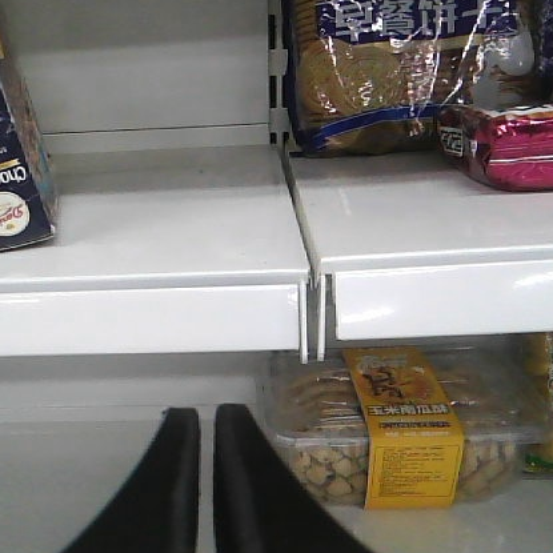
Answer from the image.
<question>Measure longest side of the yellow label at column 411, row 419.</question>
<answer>0.151 m.</answer>
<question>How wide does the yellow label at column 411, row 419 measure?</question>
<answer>0.071 m.</answer>
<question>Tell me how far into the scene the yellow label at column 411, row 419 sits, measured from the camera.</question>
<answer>0.537 m.</answer>
